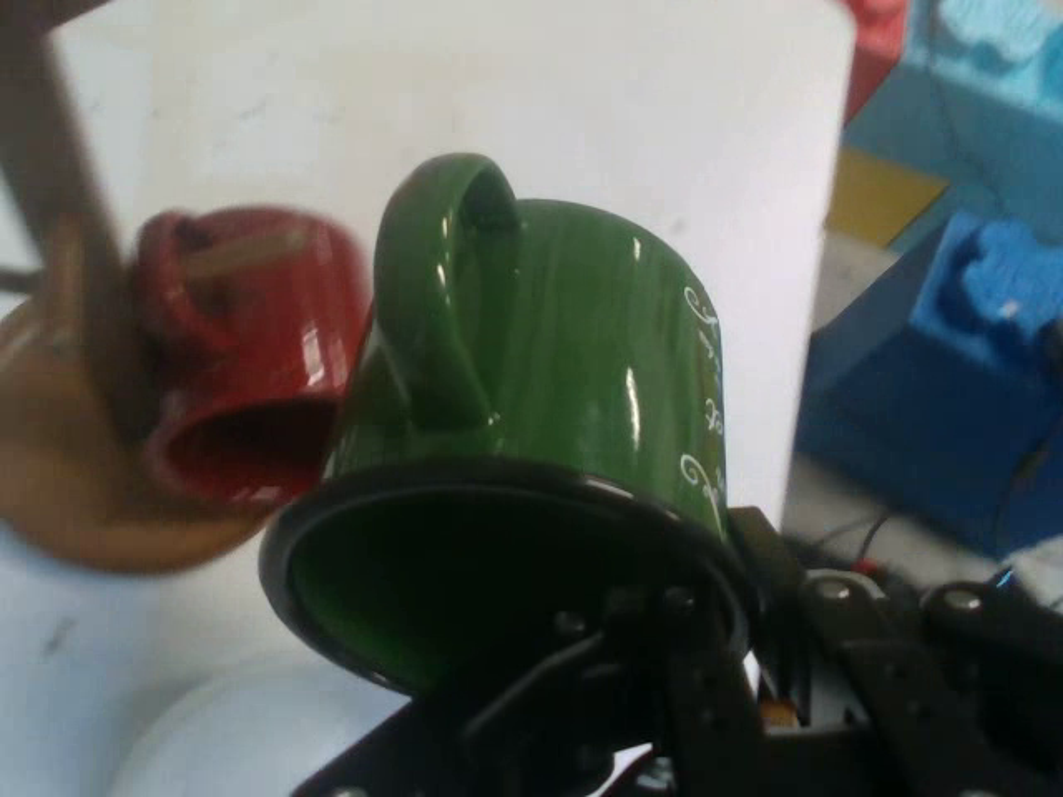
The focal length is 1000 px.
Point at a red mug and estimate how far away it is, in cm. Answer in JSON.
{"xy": [253, 294], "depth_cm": 35.3}
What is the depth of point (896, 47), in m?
1.043
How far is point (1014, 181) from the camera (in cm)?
114.2
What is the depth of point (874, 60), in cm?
106.1
